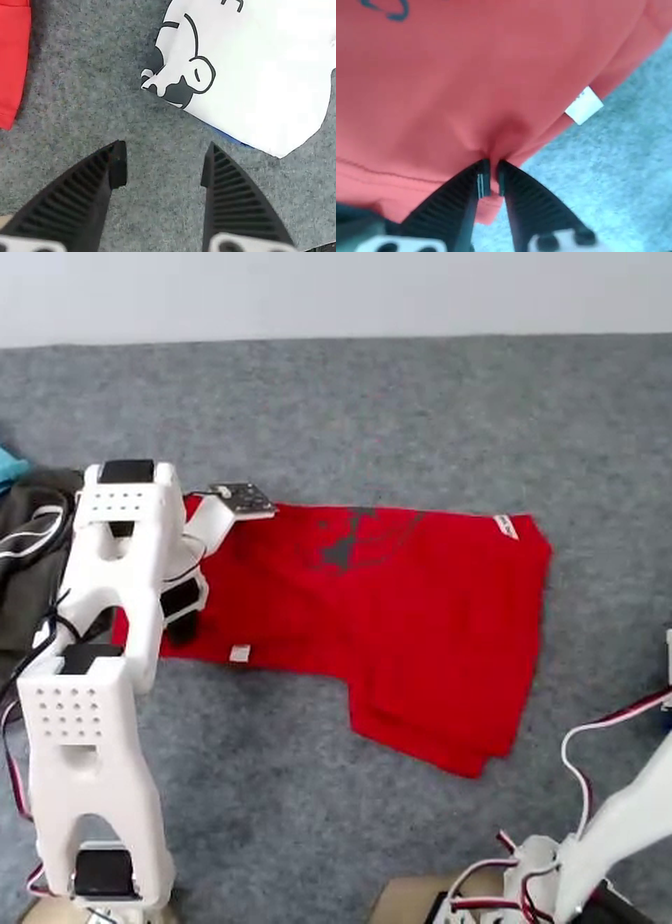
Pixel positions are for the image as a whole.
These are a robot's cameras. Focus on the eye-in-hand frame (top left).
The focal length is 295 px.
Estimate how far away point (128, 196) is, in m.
0.272
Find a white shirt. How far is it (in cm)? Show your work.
Pixel: (258, 57)
Edges: (171, 0), (333, 69)
Size in the image = √((333 − 171)² + (69 − 0)²) = 176 px
True size ≈ 13.9 cm
Distance from the camera = focal length × true size ÷ size in the image = 295 × 13.9 ÷ 176 = 23.3 cm
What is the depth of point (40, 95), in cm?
25.1
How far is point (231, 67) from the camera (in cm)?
22.2
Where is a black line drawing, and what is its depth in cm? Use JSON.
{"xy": [183, 76], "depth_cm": 21.6}
